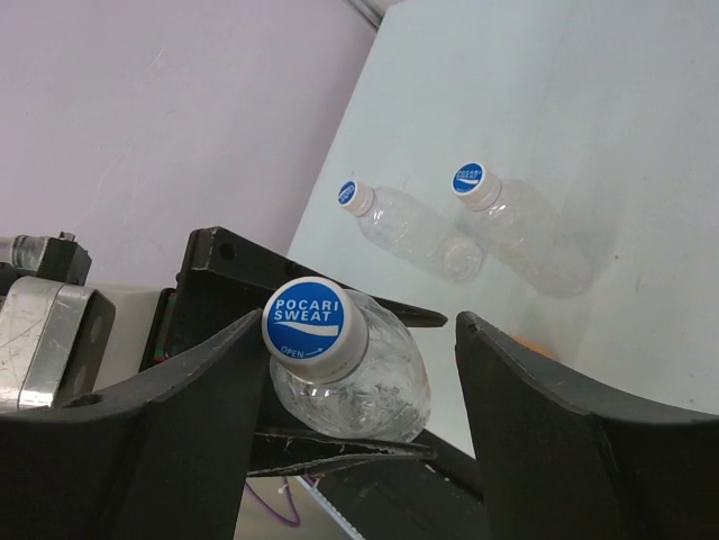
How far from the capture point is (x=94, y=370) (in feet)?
0.507

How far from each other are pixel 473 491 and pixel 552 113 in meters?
0.451

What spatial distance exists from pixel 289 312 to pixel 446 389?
1.401ft

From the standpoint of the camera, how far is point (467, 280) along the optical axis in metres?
0.549

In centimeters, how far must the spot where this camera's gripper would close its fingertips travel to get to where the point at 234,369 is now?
5.1

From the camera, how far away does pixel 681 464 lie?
0.156ft

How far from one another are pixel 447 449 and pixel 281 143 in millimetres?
637

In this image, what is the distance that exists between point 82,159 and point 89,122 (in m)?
0.057

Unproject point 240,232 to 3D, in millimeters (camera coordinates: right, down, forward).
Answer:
(-239, -78, 849)

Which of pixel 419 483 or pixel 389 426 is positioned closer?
pixel 389 426

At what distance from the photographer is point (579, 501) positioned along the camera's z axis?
66 millimetres

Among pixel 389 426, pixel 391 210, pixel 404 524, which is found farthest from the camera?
pixel 404 524

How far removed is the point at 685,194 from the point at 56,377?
0.495 meters

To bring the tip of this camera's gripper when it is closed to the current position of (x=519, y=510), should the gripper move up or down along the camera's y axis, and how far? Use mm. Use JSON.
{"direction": "down", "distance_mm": 31}

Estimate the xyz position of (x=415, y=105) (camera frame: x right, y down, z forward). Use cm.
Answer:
(8.4, -27.8, 72.9)

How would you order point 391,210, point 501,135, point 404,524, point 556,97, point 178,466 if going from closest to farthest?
point 178,466 → point 391,210 → point 404,524 → point 556,97 → point 501,135

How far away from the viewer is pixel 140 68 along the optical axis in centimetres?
68.5

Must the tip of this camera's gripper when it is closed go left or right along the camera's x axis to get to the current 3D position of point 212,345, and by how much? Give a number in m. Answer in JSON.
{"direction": "left", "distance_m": 0.037}

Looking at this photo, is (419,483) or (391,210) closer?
(391,210)

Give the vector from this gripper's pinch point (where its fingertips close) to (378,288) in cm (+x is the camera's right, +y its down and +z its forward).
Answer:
(2.1, 0.7, 50.5)

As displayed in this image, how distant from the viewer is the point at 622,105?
479mm

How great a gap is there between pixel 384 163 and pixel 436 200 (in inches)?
5.91

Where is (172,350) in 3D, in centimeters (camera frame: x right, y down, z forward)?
(-8.2, 3.3, 18.6)

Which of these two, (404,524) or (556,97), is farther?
(556,97)

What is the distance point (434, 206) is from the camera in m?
0.628

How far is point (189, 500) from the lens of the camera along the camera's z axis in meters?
0.083

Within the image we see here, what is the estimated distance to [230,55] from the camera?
2.515ft
